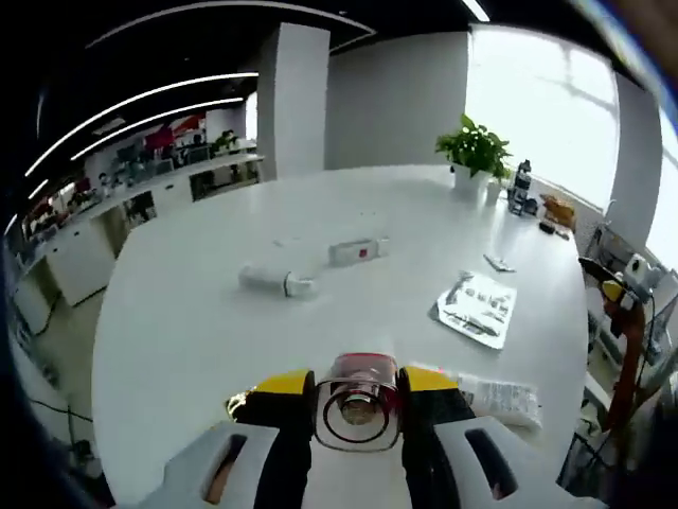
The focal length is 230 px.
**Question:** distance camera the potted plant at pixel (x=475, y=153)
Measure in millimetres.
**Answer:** 758 mm

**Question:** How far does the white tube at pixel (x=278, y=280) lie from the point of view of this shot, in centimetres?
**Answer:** 32 cm

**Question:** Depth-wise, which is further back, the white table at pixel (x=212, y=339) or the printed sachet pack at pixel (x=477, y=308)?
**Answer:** The printed sachet pack

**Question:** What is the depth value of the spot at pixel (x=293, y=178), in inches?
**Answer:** 38 in

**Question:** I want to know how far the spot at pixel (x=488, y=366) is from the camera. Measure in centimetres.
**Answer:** 22 cm

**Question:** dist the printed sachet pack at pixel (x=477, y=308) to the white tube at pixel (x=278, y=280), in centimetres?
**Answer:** 31 cm

